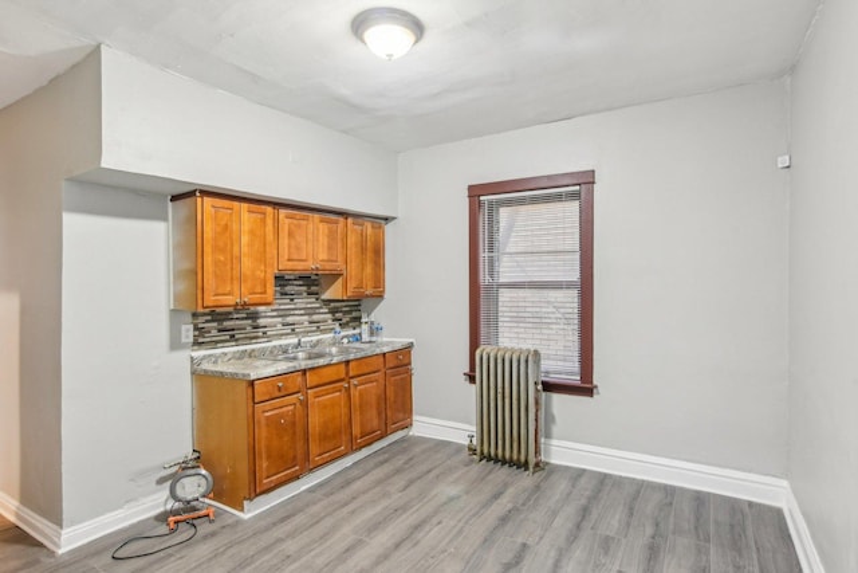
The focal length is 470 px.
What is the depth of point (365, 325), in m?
4.641
